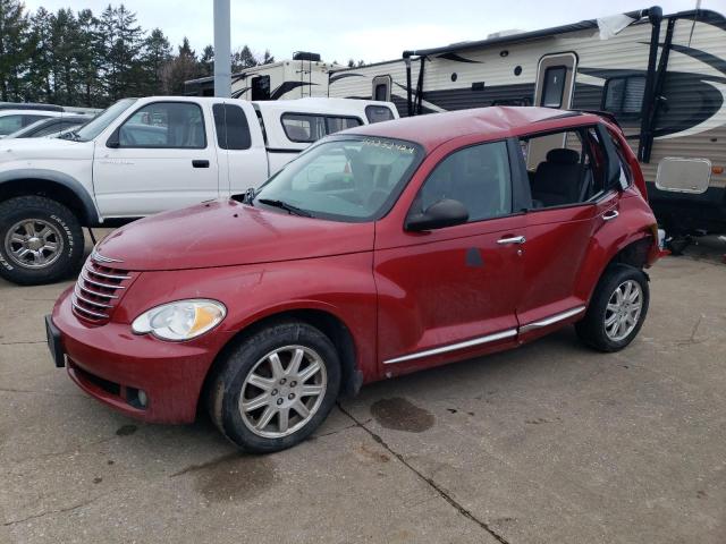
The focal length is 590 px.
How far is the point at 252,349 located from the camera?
288 cm

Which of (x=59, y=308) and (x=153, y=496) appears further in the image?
(x=59, y=308)

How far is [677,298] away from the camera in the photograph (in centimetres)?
634

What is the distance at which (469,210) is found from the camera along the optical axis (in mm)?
3643

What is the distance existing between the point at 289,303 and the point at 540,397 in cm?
195

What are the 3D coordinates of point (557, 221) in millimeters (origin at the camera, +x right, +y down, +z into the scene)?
(1317, -342, 3971)

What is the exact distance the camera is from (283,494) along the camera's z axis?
2.78 metres

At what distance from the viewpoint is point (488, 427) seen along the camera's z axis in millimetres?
3453

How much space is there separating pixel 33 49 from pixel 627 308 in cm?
6171

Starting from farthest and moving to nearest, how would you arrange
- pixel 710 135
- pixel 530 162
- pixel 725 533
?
pixel 710 135
pixel 530 162
pixel 725 533

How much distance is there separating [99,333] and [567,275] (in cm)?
303

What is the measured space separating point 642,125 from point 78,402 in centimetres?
799

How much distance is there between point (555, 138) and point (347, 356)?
2.85 metres

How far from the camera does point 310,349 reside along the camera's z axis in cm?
306

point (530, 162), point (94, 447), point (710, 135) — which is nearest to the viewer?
point (94, 447)

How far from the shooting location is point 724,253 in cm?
905

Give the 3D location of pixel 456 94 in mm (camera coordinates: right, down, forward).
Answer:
(1817, -3446, 11383)

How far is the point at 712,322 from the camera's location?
554 cm

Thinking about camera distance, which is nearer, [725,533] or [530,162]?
[725,533]

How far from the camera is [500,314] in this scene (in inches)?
151

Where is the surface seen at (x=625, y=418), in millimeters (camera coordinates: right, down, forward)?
(1622, 907, 3621)

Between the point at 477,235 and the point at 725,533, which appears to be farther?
the point at 477,235

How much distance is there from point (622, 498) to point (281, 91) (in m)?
14.2
